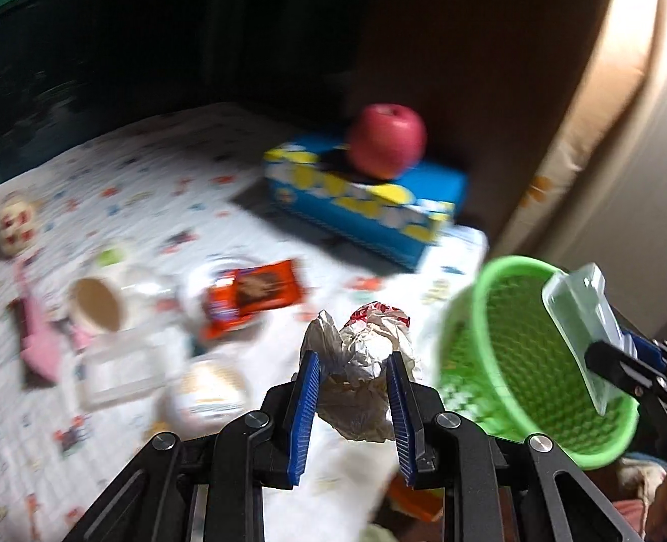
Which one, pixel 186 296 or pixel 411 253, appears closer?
pixel 186 296

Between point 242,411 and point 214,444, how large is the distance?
164 mm

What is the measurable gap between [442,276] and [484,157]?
0.18 metres

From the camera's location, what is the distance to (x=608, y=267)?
0.49 m

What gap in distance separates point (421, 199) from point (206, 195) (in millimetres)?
301

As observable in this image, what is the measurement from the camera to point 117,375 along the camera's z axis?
226mm

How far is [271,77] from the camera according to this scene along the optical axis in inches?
25.26

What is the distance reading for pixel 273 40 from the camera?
0.58m

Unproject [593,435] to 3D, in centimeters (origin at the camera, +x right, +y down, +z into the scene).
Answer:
(30.9, 19.7, 23.3)

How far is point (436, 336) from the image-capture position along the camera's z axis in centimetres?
29.6

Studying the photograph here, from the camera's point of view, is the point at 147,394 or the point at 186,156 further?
the point at 186,156

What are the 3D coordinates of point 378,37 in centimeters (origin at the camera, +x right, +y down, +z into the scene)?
(5.8, -33.7, 35.1)

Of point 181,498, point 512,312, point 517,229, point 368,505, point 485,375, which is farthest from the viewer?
point 517,229

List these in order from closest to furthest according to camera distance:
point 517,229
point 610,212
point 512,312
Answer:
point 512,312 → point 610,212 → point 517,229

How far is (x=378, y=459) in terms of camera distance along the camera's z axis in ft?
0.70

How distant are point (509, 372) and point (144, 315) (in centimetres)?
52.0

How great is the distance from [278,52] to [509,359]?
0.79m

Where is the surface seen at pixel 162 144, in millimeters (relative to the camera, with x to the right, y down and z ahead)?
(-349, -256, 524)

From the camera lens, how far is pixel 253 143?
55.7 cm

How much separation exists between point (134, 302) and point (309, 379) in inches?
9.64

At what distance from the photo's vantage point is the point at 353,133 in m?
0.31

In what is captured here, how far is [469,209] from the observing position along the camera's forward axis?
424 millimetres

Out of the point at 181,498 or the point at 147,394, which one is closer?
the point at 181,498
